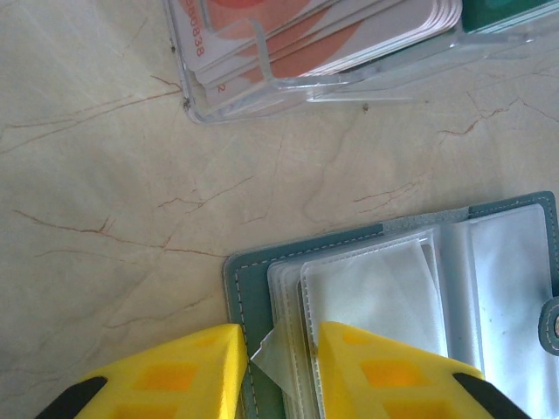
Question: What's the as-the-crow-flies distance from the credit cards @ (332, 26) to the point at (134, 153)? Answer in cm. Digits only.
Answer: 5.2

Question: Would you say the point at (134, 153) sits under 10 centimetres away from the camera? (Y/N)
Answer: Y

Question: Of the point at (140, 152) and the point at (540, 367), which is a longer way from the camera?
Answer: point at (540, 367)

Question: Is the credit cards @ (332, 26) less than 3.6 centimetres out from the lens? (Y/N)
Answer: N

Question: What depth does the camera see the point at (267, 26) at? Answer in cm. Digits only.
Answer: 7.0

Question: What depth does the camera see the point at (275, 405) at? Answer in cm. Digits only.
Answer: 9.6

